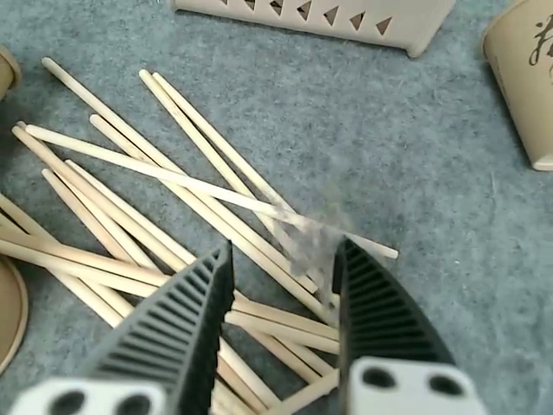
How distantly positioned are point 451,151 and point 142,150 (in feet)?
0.571

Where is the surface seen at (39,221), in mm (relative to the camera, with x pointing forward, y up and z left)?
(196, -9, 114)

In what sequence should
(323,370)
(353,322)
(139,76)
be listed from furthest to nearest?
(139,76) → (323,370) → (353,322)

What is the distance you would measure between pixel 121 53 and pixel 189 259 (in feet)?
0.451

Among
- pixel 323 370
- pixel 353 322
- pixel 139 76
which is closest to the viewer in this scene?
pixel 353 322

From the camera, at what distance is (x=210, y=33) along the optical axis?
246mm

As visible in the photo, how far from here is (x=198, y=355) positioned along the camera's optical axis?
0.296ft

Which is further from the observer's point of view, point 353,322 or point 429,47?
point 429,47

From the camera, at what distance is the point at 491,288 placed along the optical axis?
201 millimetres

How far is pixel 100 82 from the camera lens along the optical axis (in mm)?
228

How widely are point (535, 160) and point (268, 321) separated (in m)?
0.176

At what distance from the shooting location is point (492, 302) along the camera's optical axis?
198mm

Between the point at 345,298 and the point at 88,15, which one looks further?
the point at 88,15

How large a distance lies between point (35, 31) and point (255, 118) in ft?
0.472

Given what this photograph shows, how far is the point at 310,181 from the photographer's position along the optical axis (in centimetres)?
21.4

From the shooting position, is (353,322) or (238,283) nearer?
(353,322)

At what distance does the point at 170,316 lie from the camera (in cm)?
9.7

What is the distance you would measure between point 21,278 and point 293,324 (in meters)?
0.122

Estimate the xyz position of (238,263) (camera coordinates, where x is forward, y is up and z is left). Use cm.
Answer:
(19.2, -2.9, 1.5)

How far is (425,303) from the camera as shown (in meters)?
0.193

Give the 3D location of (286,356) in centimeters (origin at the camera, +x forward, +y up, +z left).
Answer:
(17.0, -6.6, -0.7)

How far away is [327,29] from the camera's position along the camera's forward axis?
0.247 m

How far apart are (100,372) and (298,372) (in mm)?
106
